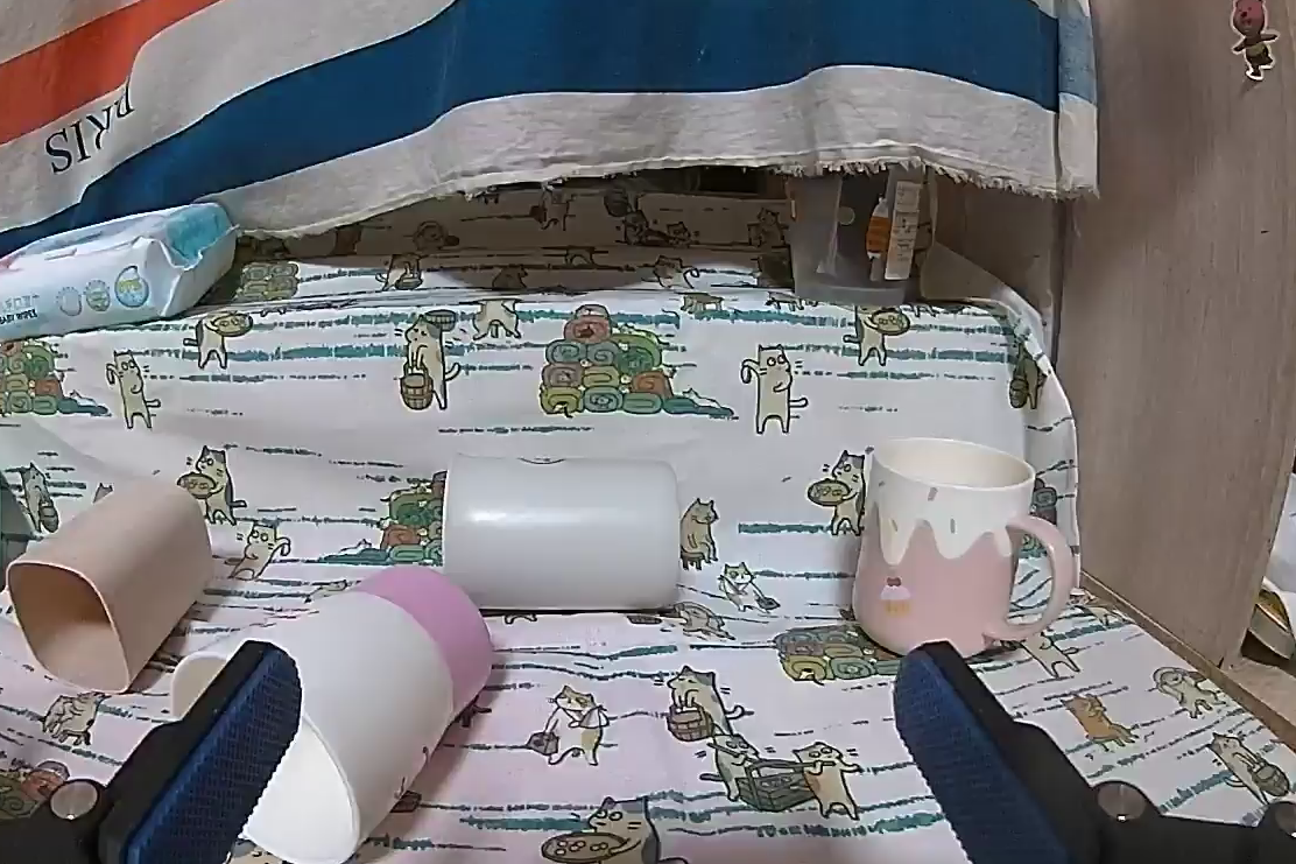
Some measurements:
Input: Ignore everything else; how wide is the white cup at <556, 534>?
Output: Looks like 0.073 meters.
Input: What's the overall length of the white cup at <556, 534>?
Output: I'd put the white cup at <556, 534> at 0.109 meters.
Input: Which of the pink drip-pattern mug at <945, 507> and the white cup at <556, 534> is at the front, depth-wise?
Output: Closer: the pink drip-pattern mug
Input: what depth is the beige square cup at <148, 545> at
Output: Maybe 0.291 meters.
